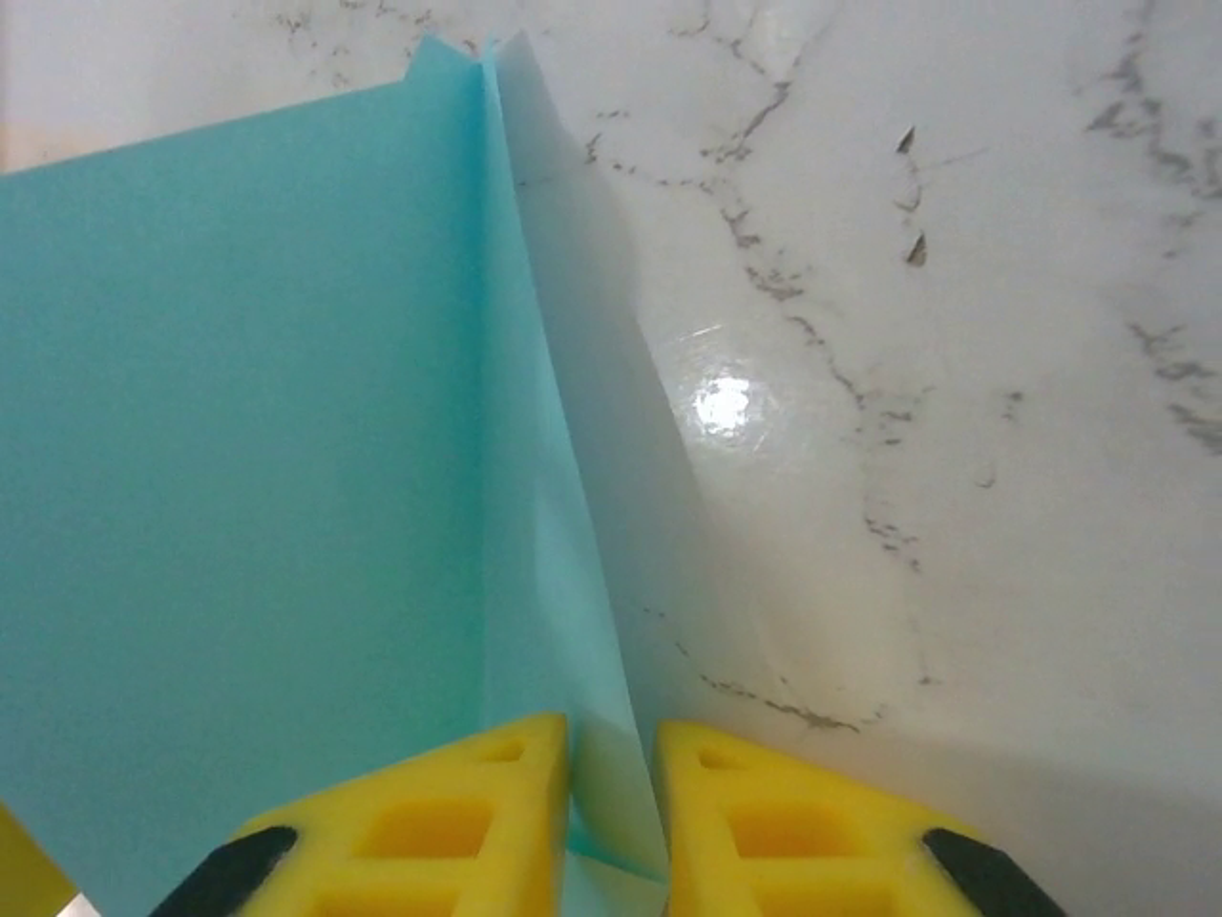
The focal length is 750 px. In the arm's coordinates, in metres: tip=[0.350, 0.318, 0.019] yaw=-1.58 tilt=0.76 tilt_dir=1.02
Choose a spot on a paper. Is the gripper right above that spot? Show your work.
Paper: pixel (249, 440)
Spot straight below the gripper: (615, 755)
Offset right in the image ≈ -0.032 m
Offset up in the image ≈ 0.040 m
Image right, in the arm's axes = (cos(yaw), sin(yaw)) = (cos(-1.58), sin(-1.58)) = (-0.009, -1.000)
Image up, in the arm's axes = (-sin(yaw), cos(yaw)) = (1.000, -0.009)
Move = offset right × image right + offset up × image up = -0.032 × (-0.009, -1.000) + 0.040 × (1.000, -0.009) = (0.040, 0.032) m
New position = tip + move = (0.350, 0.318) + (0.040, 0.032) = (0.390, 0.350) m
Length of the move = √(0.040² + 0.032²) = 0.051 m
Lined up (within 0.02 m)? 0.051 ≥ 0.02, so no
